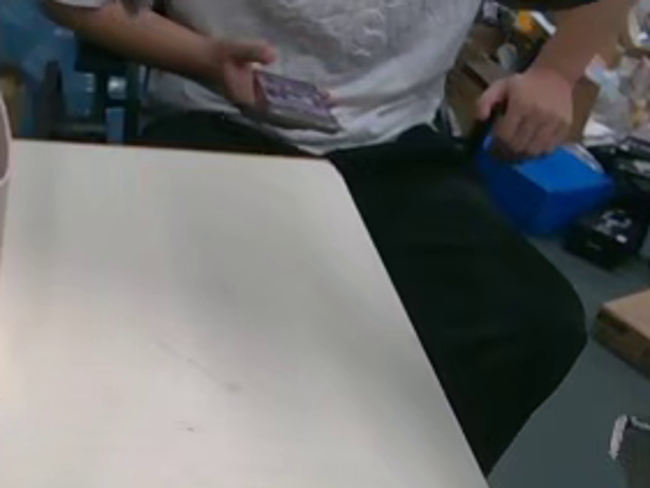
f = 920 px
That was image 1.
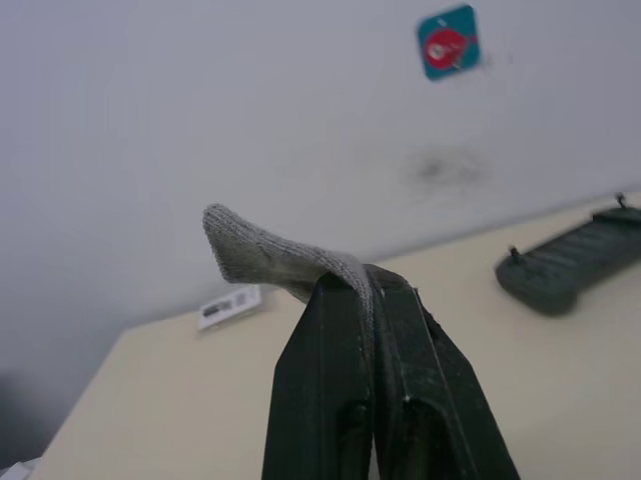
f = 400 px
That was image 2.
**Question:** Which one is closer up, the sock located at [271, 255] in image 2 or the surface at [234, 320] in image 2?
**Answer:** sock located at [271, 255] in image 2

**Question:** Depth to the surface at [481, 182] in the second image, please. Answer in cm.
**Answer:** 57.5

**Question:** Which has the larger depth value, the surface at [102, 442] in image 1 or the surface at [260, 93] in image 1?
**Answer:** surface at [260, 93] in image 1

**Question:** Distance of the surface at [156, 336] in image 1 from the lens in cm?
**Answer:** 42.7

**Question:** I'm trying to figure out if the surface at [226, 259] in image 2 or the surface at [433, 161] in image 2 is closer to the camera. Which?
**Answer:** surface at [226, 259] in image 2

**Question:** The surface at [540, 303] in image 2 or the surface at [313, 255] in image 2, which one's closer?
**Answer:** surface at [313, 255] in image 2

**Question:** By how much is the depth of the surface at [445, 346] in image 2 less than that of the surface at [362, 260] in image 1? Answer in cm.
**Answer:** 45.8

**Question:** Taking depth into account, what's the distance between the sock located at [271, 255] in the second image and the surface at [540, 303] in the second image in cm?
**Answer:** 41.4

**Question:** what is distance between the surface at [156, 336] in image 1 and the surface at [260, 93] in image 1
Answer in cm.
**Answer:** 57.8

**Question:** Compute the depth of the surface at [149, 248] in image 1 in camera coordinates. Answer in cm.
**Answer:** 49.6

